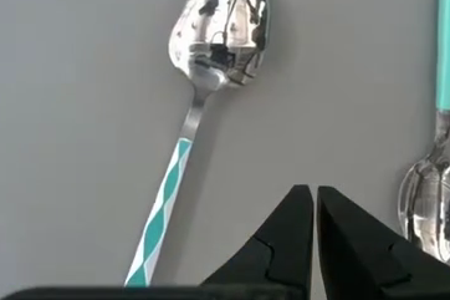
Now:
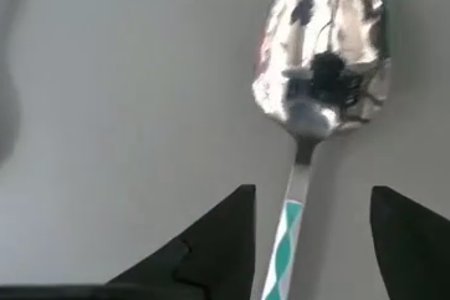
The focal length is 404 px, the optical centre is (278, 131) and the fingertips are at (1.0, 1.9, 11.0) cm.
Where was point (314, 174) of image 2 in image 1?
[204, 119]
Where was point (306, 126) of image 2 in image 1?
[202, 80]
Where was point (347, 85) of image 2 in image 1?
[235, 58]
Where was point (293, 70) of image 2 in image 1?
[199, 44]
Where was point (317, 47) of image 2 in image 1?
[217, 32]
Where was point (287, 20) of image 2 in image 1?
[197, 11]
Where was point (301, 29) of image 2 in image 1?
[207, 18]
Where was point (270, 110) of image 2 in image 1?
[178, 66]
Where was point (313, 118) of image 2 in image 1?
[208, 76]
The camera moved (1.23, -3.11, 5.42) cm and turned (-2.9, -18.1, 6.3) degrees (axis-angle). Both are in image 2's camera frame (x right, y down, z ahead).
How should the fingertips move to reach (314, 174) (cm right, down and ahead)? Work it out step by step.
Match in image 1: (204, 119)
Lens distortion: small
Corrected for the turn = (204, 119) rotated by (2.9, 18.1, -6.3) degrees = (331, 100)
Shift in y = 100 − 174 = -74 px
Pixels from centre = 100 − 131 = -31 px
Depth = (focal length × move down − pixels from centre × move ahead) / shift = (404 × (-3.11) − (-31) × 5.42) / (-74) = (-1256.44 − (-168.02)) / (-74) = -1088.42 / (-74) = 14.7 cm
Right of the camera = (x − centre x) × depth / focal length = (314 − 278) × 14.7 / 404 = 1.3 cm
Down from the camera = (y − centre y) × depth / focal length = (174 − 131) × 14.7 / 404 = 1.6 cm
Offset = (right, down, depth) − fingertips = (1.3, 1.6, 14.7) − (1.0, 1.9, 11.0) = (0.3, -0.3, 3.7) cm
Would the fingertips close on that exact spot? no
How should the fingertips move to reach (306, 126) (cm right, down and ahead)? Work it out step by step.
Match in image 1: (202, 80)
Lens distortion: small
Corrected for the turn = (202, 80) rotated by (2.9, 18.1, -6.3) degrees = (324, 61)
Shift in y = 61 − 126 = -65 px
Pixels from centre = 61 − 131 = -70 px
Depth = (focal length × move down − pixels from centre × move ahead) / shift = (404 × (-3.11) − (-70) × 5.42) / (-65) = (-1256.44 − (-379.4)) / (-65) = -877.04 / (-65) = 13.5 cm
Right of the camera = (x − centre x) × depth / focal length = (306 − 278) × 13.5 / 404 = 0.9 cm
Down from the camera = (y − centre y) × depth / focal length = (126 − 131) × 13.5 / 404 = -0.2 cm
Offset = (right, down, depth) − fingertips = (0.9, -0.2, 13.5) − (1.0, 1.9, 11.0) = (-0.1, -2.1, 2.5) cm
Would the fingertips close on that exact spot? no
